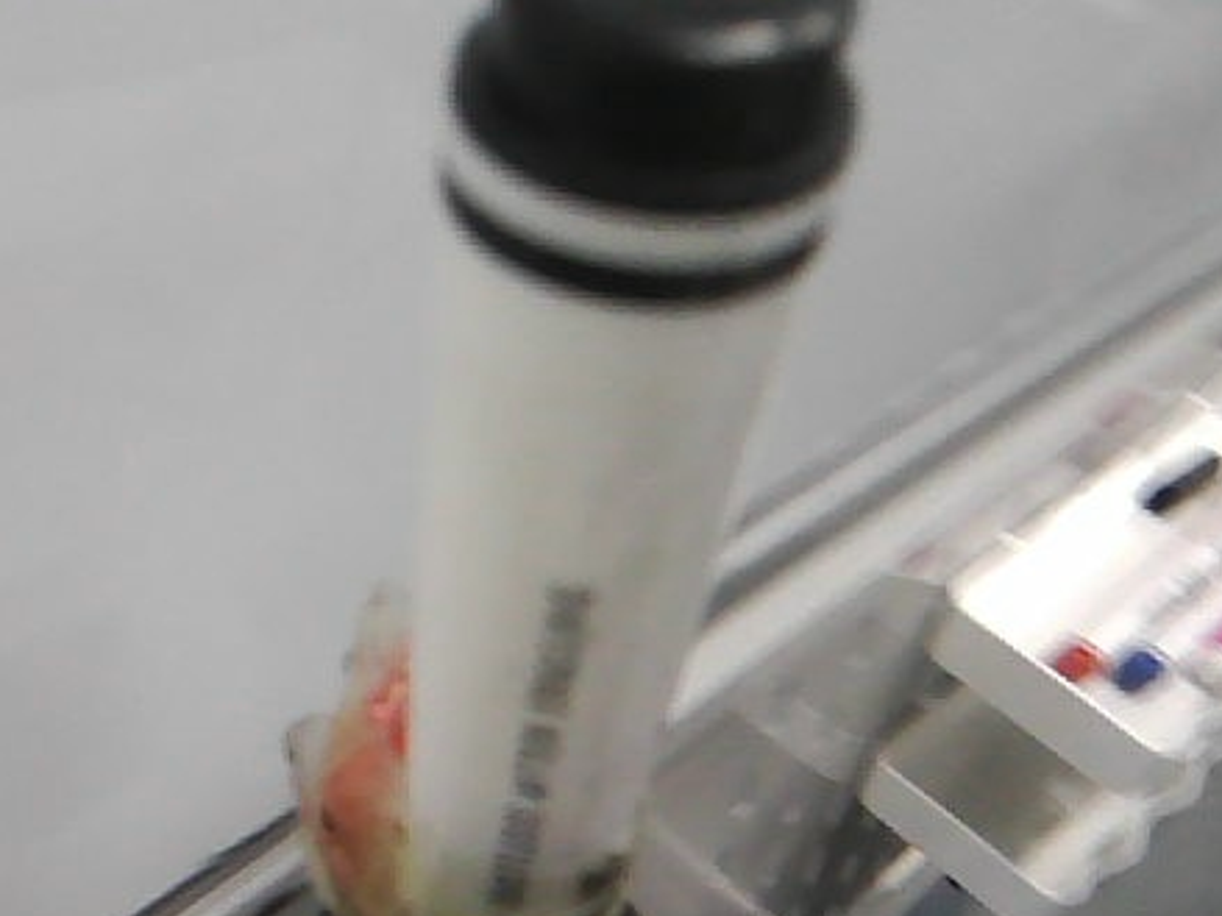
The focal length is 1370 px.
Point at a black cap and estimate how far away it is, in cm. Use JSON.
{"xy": [686, 107], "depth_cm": 4.8}
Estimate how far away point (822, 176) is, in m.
0.05
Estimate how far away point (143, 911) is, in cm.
20.7
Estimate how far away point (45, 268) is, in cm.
12.9
